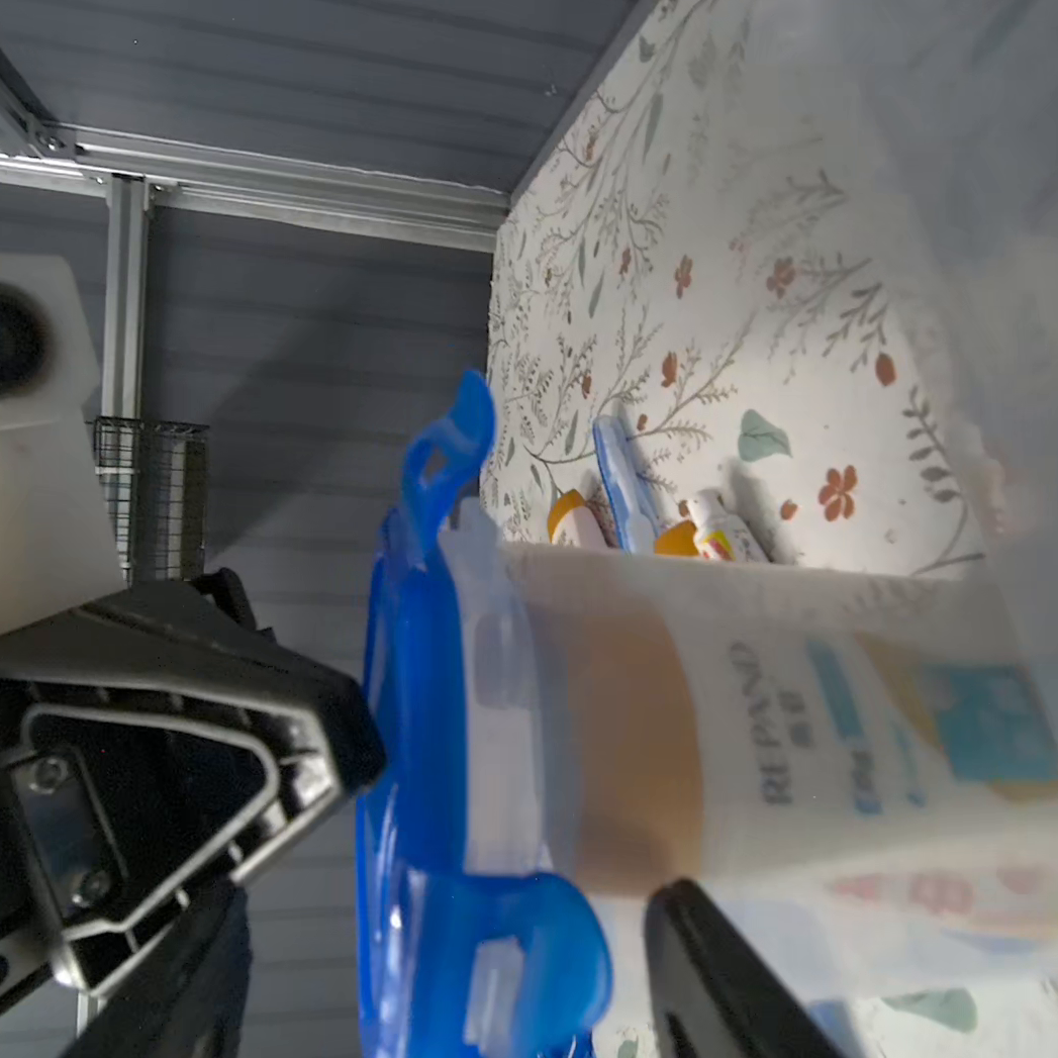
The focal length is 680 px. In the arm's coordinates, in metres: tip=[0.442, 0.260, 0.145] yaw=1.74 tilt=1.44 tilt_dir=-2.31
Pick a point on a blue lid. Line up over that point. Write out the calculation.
Blue lid: pixel (483, 955)
Spot straight below the gripper: (855, 915)
Offset right in the image: about 0.008 m (measured parallel to the ground, though from here the point appears left of the landing spot)
Offset up in the image: about -0.003 m
Image right, in the arm's axes = (cos(yaw), sin(yaw)) = (cos(1.74), sin(1.74)) = (-0.168, 0.986)
Image up, in the arm's axes = (-sin(yaw), cos(yaw)) = (-0.986, -0.168)
Move = offset right * image right + offset up * image up = 0.008 * (-0.168, 0.986) + (-0.003) * (-0.986, -0.168) = (0.002, 0.008) m
Goal = tip + move = (0.442, 0.260) + (0.002, 0.008) = (0.444, 0.268) m
Length of the move = sqrt(0.002^2 + 0.008^2) = 0.008 m
Lined up before moving (within 0.02 m)? 0.008 < 0.02, so yes
